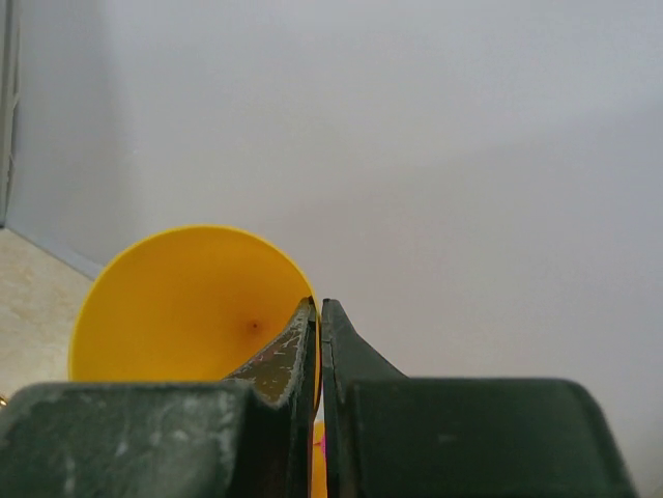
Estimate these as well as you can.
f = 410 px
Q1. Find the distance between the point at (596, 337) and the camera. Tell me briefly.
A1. About 54 centimeters.

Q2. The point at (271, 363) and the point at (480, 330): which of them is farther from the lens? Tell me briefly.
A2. The point at (480, 330) is further away.

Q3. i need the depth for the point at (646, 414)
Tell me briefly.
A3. It's about 55 centimeters away.

